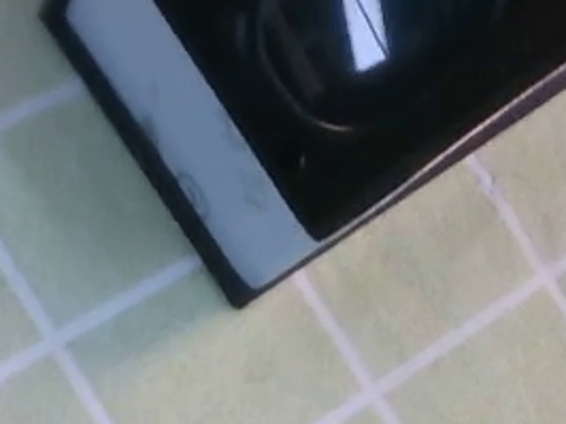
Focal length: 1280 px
Depth to the case @ (x=175, y=148), please. (in centimeters) Number only.
22.6
What's the distance to point (x=209, y=254) from the camera position in centimeters? Number only.
23.6
Let me know the depth of point (x=509, y=233). (in centimeters) Number only.
26.3
